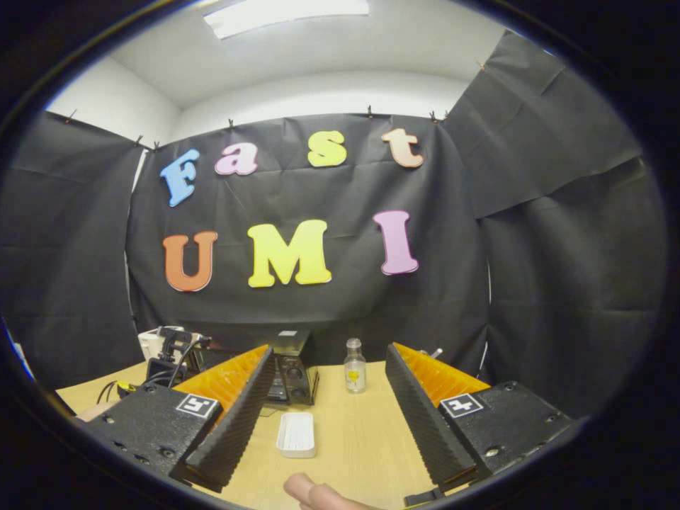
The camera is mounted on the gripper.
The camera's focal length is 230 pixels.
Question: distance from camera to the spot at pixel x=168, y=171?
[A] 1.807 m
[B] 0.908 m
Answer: [B] 0.908 m

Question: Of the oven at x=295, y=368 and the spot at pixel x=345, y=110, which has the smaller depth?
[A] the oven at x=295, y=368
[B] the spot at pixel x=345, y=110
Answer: [A] the oven at x=295, y=368

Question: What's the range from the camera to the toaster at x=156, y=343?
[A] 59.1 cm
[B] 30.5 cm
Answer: [A] 59.1 cm

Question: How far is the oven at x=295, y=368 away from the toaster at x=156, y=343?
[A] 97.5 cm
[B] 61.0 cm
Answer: [B] 61.0 cm

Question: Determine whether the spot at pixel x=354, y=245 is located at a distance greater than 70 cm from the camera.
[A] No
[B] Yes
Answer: [B] Yes

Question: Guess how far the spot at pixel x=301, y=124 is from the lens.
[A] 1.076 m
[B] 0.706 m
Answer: [A] 1.076 m

